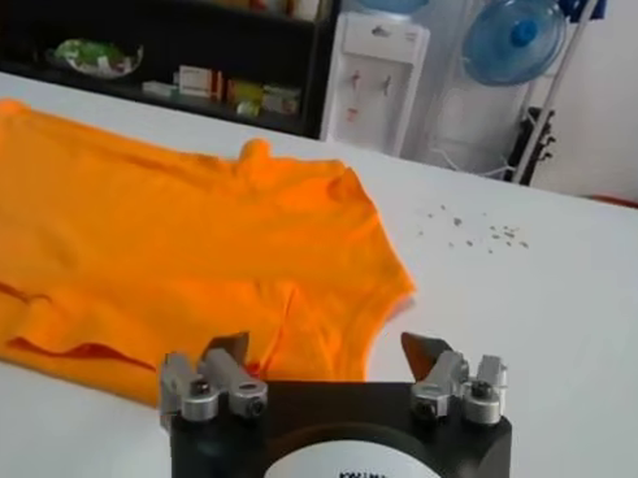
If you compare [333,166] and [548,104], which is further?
[548,104]

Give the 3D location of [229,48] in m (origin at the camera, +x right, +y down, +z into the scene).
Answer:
(-0.382, -0.807, 1.791)

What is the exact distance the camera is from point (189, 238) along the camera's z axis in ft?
1.206

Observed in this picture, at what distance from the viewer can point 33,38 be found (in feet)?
6.265

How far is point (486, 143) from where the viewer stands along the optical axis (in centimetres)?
181.9

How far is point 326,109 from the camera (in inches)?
59.57

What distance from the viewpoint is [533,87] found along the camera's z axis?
1659 millimetres

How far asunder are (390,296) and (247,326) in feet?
0.375

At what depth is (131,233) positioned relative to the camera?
0.362 metres

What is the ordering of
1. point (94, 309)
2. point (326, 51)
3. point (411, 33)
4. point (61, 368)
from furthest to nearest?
point (326, 51) > point (411, 33) > point (94, 309) > point (61, 368)

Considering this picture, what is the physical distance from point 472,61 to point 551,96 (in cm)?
27.7

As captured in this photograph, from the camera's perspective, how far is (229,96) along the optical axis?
1823 millimetres

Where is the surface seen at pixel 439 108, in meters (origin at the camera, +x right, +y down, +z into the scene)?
(0.486, -0.527, 1.732)

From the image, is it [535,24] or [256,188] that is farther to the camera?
[535,24]

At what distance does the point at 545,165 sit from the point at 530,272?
1658 mm

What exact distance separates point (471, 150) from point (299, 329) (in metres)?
1.740

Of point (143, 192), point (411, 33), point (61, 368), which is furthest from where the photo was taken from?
point (411, 33)

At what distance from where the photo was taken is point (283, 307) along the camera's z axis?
12.23 inches

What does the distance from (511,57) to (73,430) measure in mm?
1404

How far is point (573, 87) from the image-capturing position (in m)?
1.663

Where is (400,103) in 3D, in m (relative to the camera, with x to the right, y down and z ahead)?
(0.279, -0.464, 1.466)

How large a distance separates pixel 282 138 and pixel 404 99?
97.2cm

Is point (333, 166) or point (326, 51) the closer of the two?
point (333, 166)
